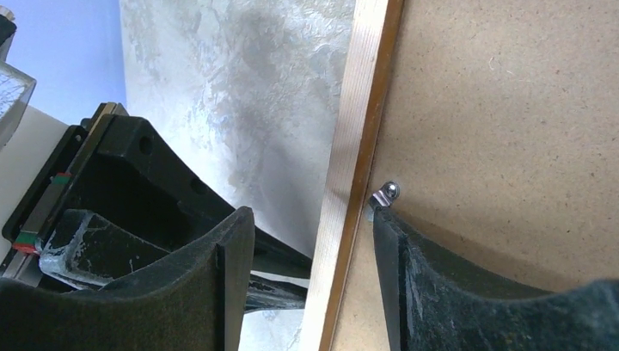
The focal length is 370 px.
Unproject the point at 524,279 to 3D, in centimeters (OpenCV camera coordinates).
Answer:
(6.6, 3.2, 11.2)

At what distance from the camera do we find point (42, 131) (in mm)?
139

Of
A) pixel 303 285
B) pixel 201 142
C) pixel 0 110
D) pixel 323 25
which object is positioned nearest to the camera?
pixel 0 110

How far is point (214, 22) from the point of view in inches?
10.02

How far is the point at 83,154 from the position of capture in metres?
0.142

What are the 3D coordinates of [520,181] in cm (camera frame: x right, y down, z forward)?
(6.2, 0.2, 10.8)

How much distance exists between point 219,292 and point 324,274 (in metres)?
0.088

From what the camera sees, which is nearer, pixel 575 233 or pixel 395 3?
pixel 575 233

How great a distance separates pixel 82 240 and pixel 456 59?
136mm

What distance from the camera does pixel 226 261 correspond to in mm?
102

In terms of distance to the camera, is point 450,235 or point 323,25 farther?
point 323,25

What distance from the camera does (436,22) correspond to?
0.119 meters

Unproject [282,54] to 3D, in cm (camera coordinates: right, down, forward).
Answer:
(-1.4, -6.5, 20.2)

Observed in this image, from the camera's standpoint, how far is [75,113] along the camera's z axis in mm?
461

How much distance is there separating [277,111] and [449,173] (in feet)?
0.383

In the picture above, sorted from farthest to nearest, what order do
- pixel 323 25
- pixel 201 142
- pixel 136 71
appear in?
pixel 136 71
pixel 201 142
pixel 323 25

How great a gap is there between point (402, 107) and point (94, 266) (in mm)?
121

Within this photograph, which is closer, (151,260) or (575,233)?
(575,233)

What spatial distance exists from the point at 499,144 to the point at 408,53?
44 mm

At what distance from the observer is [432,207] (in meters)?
0.133

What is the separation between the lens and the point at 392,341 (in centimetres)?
11.5

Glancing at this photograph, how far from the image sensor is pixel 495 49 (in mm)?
107

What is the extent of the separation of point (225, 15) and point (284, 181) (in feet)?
0.378
